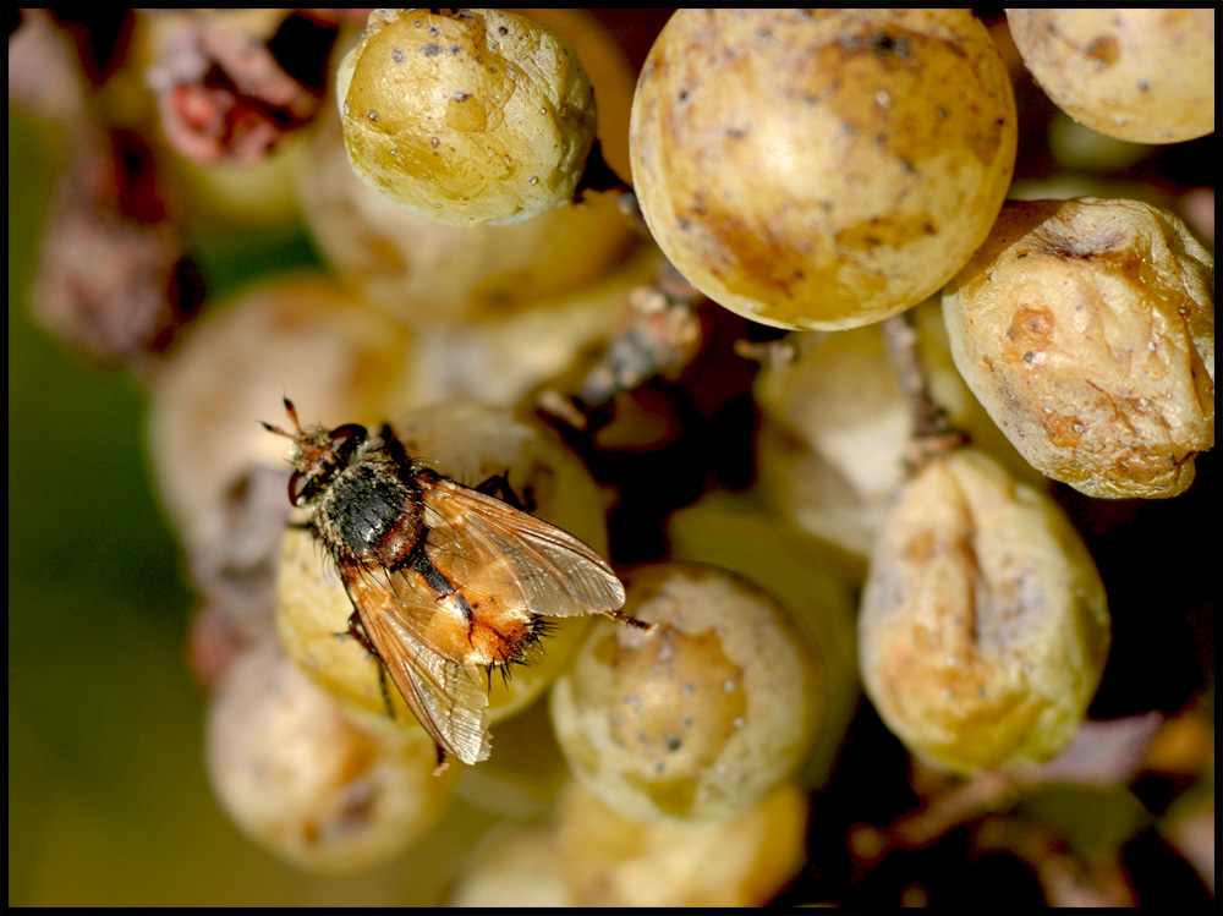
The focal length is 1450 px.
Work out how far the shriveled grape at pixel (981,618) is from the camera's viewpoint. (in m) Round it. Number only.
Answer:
0.05
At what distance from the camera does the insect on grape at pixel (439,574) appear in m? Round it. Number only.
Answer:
0.06
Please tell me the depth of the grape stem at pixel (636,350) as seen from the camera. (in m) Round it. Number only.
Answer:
0.06
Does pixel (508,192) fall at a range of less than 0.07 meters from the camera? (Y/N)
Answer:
Y.
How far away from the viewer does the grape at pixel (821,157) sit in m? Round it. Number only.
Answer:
0.04
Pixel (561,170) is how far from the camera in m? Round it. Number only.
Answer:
0.05
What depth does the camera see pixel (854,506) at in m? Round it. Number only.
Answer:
0.06
